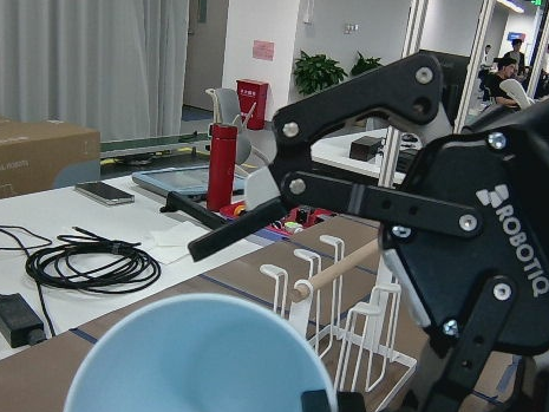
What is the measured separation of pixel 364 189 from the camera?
0.18 metres

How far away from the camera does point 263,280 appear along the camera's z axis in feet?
2.97

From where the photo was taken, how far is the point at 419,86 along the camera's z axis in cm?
18.8

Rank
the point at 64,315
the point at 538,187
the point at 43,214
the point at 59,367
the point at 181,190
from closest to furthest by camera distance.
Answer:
the point at 538,187 < the point at 59,367 < the point at 64,315 < the point at 43,214 < the point at 181,190

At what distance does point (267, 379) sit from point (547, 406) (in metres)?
0.10

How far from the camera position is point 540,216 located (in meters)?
0.18

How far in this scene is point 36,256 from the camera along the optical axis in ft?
3.39

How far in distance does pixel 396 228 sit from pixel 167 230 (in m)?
1.11

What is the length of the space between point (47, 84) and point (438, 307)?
415.5cm

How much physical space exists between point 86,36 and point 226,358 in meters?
4.21

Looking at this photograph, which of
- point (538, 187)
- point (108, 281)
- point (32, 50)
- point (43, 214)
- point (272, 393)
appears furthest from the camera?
point (32, 50)

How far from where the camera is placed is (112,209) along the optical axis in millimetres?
1356

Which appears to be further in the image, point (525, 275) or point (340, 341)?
point (340, 341)

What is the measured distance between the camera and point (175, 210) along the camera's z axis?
1392 mm

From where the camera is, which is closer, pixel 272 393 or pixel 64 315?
pixel 272 393

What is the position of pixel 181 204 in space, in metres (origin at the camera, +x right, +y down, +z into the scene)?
(-0.231, -0.002, 1.374)

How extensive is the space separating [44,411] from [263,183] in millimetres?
480

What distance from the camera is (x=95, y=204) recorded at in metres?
1.37

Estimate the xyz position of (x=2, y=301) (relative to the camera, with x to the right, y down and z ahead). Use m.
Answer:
(-0.409, 0.145, 0.838)

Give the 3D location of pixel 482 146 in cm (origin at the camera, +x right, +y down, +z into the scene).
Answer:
(7.1, -2.0, 18.6)

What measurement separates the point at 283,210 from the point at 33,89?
4080 mm

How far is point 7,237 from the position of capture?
112.8cm

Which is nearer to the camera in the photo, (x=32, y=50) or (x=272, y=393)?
(x=272, y=393)
